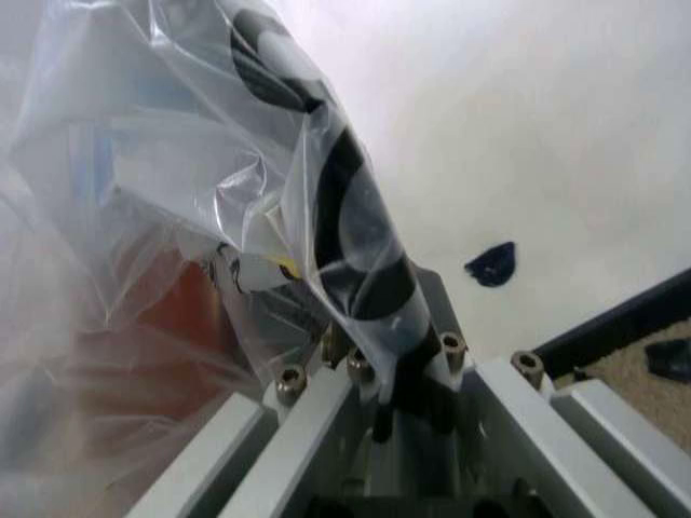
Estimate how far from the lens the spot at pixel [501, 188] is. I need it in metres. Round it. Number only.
0.42
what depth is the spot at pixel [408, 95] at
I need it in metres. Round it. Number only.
0.40
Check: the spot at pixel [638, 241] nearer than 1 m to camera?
yes
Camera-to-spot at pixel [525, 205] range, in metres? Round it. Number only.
0.42
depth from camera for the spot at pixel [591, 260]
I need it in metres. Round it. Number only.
0.43
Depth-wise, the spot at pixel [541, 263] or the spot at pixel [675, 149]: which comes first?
spot at pixel [675, 149]
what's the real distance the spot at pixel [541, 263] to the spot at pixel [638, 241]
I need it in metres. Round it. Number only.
0.10
